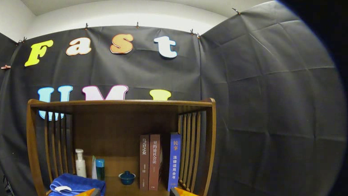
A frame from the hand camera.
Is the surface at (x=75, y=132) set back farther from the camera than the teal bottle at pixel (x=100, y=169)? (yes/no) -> yes
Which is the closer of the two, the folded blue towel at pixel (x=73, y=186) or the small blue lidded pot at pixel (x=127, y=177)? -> The folded blue towel is the nearer one.
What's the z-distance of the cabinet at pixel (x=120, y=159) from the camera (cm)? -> It's 60.2 centimetres away.
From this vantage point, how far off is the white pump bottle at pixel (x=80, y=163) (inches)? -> Somewhere near 17.7 inches.
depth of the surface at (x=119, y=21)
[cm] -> 125.3 centimetres or so.
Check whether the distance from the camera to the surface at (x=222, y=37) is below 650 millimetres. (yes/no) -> no
